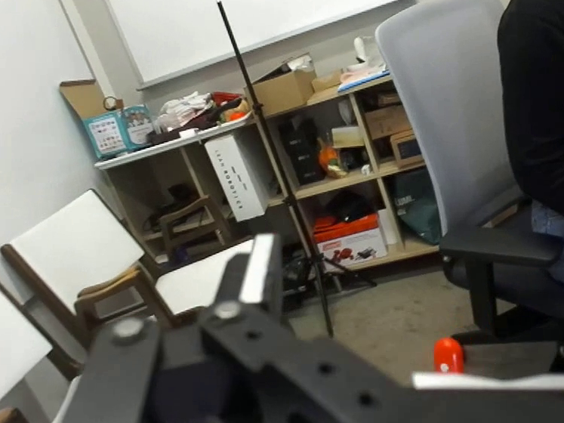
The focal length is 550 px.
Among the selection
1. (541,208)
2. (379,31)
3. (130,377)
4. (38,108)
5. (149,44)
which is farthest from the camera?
(149,44)

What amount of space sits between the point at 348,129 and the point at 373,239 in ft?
1.68

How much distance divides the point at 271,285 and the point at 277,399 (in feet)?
0.11

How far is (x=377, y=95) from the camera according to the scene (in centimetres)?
211.5

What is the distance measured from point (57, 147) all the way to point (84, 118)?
0.19 metres

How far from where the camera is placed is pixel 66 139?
2.35 meters

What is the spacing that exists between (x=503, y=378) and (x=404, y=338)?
454 millimetres

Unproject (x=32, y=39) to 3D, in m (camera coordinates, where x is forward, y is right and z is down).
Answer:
(2.303, -1.008, -0.699)

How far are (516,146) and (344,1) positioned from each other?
145.2cm

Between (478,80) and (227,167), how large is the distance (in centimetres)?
115.8

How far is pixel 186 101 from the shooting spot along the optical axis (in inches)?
94.29

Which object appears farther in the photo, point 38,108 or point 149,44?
point 149,44

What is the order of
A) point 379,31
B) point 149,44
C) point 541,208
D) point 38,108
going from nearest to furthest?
point 541,208 → point 379,31 → point 38,108 → point 149,44

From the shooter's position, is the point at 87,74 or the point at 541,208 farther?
the point at 87,74

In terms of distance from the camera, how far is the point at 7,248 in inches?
73.40

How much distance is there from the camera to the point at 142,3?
2493 mm

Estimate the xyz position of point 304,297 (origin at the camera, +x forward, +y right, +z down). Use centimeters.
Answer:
(256.9, 10.7, 39.4)

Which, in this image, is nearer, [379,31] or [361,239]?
[379,31]

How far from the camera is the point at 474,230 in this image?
117.1cm

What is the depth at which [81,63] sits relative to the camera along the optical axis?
2.59 meters

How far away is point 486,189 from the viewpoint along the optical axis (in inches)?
53.06

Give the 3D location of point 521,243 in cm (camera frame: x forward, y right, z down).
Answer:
(104.3, 46.4, 6.2)

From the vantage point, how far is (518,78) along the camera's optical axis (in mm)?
966
